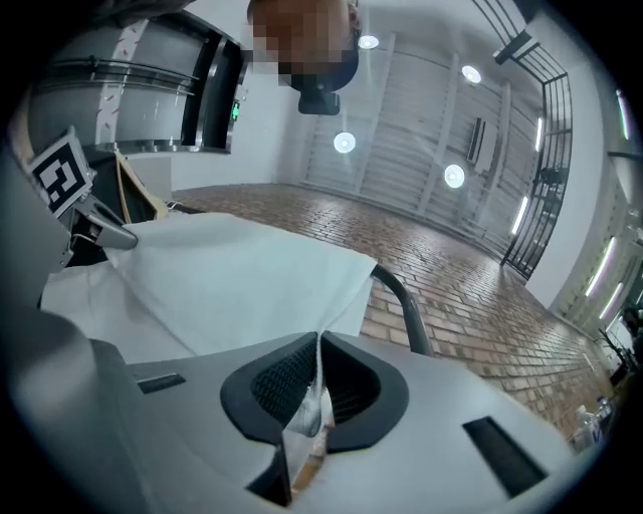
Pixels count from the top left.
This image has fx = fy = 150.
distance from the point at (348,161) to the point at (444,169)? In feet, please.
Roughly 8.9 feet in a straight line.
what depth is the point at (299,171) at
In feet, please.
I'd estimate 13.0 feet.
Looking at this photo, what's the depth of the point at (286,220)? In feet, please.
About 3.6 feet from the camera.
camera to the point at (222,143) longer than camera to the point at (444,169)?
no
